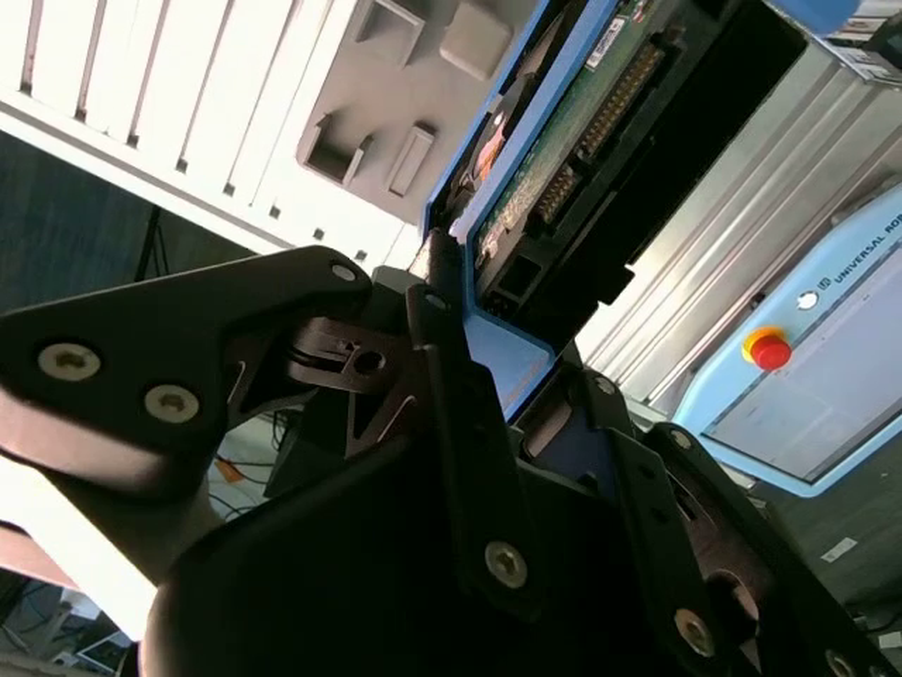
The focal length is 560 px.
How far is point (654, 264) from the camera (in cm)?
48.2
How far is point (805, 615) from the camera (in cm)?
8.9
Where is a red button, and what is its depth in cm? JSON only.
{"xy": [771, 351], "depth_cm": 45.5}
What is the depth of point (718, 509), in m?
0.11
